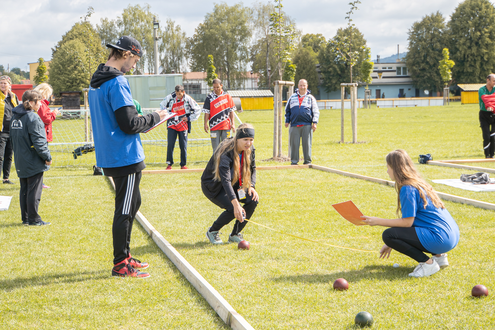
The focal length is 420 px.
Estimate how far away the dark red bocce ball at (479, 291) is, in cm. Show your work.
Opposite edges: (471, 290), (488, 290)
Real span ≈ 13.1 cm
Span in the image = 488 - 471 = 17 px
Distance from the camera = focal length · real span / span in the image = 420 · 13.1 / 17 = 323.6 cm
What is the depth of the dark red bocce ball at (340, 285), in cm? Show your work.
Opposite edges: (332, 284), (348, 284)
Real span ≈ 13.4 cm
Span in the image = 348 - 332 = 16 px
Distance from the camera = focal length · real span / span in the image = 420 · 13.4 / 16 = 351.8 cm
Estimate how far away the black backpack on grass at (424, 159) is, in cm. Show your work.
Opposite edges: (418, 158), (432, 158)
Real span ≈ 33.1 cm
Span in the image = 432 - 418 = 14 px
Distance from the camera = focal length · real span / span in the image = 420 · 33.1 / 14 = 993.0 cm
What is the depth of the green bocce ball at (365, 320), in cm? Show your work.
Opposite edges: (354, 319), (373, 319)
Real span ≈ 13.1 cm
Span in the image = 373 - 354 = 19 px
Distance from the camera = focal length · real span / span in the image = 420 · 13.1 / 19 = 289.6 cm
